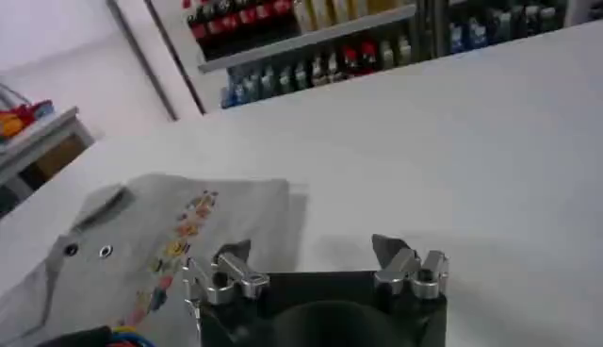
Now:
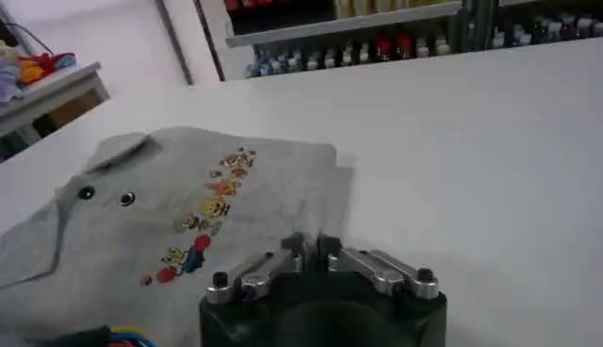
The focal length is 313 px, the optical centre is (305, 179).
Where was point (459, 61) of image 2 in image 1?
[406, 74]
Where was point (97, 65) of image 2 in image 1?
[76, 110]
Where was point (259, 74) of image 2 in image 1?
[235, 98]
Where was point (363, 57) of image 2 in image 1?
[332, 68]
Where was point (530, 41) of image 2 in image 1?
[485, 33]
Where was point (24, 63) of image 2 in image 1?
[5, 117]
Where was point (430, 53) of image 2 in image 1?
[394, 55]
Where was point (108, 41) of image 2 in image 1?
[84, 82]
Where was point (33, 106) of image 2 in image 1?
[16, 159]
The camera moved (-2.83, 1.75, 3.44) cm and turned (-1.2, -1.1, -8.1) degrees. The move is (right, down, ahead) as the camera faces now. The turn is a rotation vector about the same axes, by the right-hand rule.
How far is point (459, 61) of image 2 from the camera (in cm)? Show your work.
Same point in image 1: (406, 74)
Lens distortion: small
With the camera's turn undone = (406, 74) rotated by (1.2, 1.1, 8.1) degrees = (428, 82)
Shift in x = 428 - 459 = -31 px
Pixels from centre = 428 - 305 = 123 px
Depth = (focal length * move right - pixels from centre * move ahead) / shift = (313 * (-2.83) - 123 * 3.44) / (-31) = (-885.79 - 423.12) / (-31) = -1308.91 / (-31) = 42.2 cm
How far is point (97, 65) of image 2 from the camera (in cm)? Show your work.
Same point in image 1: (76, 110)
Lens distortion: small
With the camera's turn undone = (76, 110) rotated by (1.2, 1.1, 8.1) degrees = (96, 73)
Shift in y = 73 - 65 = 8 px, too small to triangulate
Depth ≈ 107.5 cm
